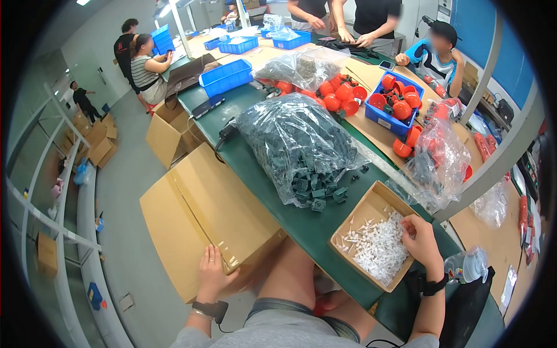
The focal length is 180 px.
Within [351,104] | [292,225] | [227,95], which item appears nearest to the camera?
[292,225]

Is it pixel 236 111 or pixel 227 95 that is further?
pixel 227 95

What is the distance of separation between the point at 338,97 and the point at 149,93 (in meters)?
1.71

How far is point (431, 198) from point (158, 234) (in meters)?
0.80

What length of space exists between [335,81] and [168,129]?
0.83 meters

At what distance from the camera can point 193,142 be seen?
2.593 feet

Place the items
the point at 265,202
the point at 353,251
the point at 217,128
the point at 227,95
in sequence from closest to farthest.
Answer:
the point at 353,251 < the point at 265,202 < the point at 217,128 < the point at 227,95

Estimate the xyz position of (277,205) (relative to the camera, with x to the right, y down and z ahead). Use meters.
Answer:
(-0.005, 0.072, 0.429)

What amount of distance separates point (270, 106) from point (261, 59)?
68.7 centimetres

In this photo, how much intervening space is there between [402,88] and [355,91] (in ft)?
0.65

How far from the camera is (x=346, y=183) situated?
0.44 metres

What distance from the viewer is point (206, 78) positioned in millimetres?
767

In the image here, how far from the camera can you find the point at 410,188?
1.217 ft

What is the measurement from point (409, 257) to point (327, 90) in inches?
22.49

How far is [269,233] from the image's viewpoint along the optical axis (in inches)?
18.44

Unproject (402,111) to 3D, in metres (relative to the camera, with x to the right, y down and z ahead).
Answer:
(0.387, -0.204, 0.439)

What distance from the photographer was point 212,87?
680 mm

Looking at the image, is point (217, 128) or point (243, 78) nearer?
point (217, 128)

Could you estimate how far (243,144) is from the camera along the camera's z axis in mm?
544

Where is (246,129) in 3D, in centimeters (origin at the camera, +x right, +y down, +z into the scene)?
(-9.3, -12.9, 48.2)

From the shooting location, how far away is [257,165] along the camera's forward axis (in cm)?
50.4

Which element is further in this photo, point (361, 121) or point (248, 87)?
point (248, 87)

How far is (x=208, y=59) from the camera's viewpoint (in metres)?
0.85
